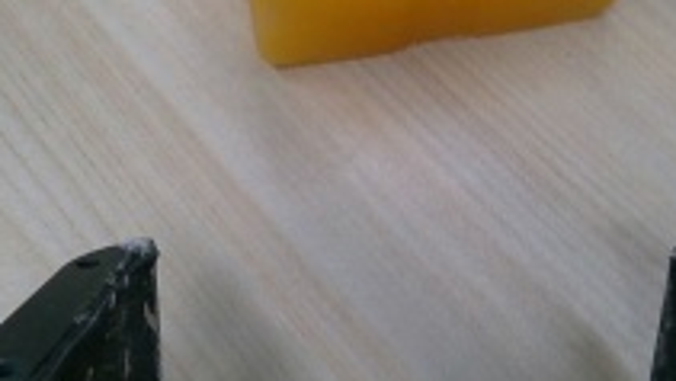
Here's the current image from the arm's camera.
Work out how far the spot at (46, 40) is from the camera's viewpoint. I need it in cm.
14.4

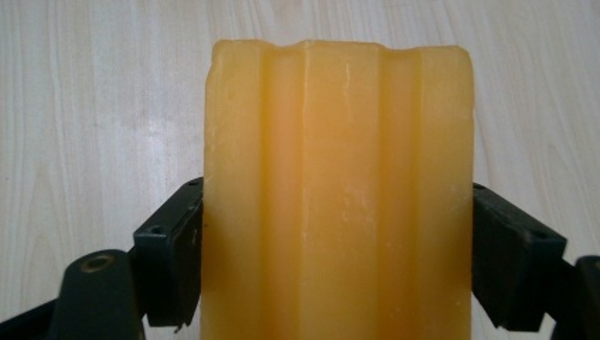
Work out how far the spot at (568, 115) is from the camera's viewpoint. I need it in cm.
22.9

